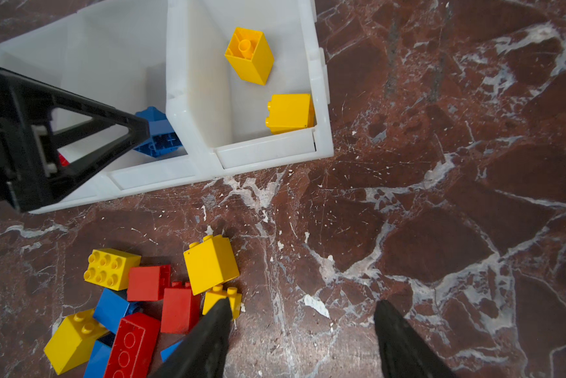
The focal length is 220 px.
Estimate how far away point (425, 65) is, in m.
0.22
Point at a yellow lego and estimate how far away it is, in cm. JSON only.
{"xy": [247, 54], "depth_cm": 22.5}
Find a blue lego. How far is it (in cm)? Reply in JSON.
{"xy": [115, 307], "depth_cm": 23.3}
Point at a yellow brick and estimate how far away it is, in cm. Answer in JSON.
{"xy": [110, 262], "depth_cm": 24.0}
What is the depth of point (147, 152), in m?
0.25
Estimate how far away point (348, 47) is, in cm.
24.7
